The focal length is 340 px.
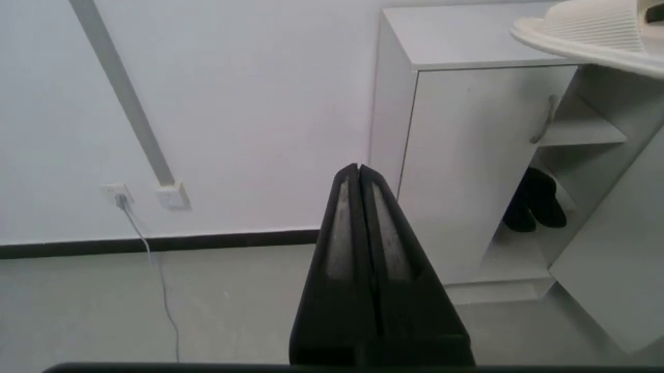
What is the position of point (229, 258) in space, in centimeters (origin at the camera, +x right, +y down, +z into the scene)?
(-29.2, 19.3, 97.5)

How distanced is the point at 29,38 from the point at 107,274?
62.7 centimetres

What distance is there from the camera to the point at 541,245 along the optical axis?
0.847 meters

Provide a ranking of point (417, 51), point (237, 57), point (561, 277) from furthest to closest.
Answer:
point (561, 277)
point (237, 57)
point (417, 51)

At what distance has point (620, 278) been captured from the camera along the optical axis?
643mm

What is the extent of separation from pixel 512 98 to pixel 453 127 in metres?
0.079

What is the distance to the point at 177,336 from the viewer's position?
83.2 centimetres

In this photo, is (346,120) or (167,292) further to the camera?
(167,292)

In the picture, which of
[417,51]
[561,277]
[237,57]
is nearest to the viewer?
[417,51]

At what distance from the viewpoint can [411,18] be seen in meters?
0.513

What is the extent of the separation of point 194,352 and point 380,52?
2.551 feet

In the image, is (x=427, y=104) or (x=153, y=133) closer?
(x=427, y=104)

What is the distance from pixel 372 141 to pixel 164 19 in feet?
1.443

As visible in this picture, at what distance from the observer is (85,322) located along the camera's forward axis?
86.1cm

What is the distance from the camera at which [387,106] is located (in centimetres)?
56.7

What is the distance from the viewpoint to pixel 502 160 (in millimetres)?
520

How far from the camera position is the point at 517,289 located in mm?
892

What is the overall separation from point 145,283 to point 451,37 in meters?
0.938

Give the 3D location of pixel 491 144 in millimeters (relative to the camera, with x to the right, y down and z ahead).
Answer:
(230, -67, 494)

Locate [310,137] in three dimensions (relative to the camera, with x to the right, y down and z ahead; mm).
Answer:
(-47, -118, 751)

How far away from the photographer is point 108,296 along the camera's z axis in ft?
2.972

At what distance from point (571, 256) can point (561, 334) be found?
0.236m

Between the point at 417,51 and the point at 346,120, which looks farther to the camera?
the point at 346,120
